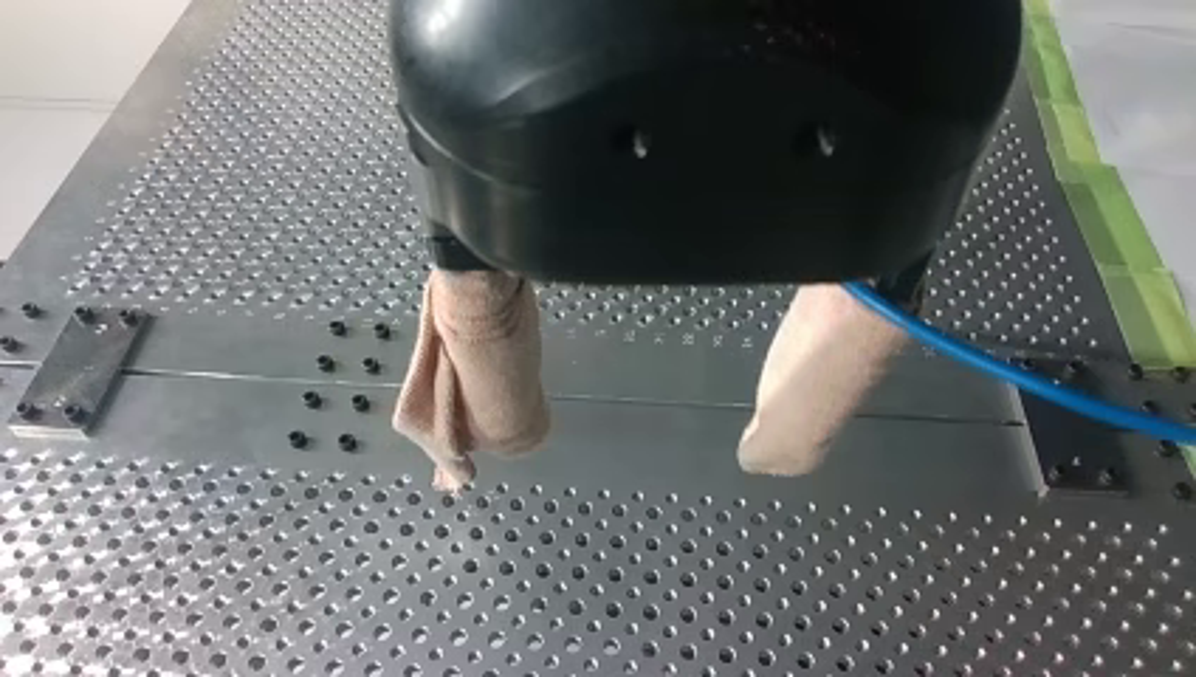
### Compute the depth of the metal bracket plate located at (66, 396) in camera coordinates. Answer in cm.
53.8 centimetres

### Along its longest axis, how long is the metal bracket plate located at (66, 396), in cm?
9.8 centimetres

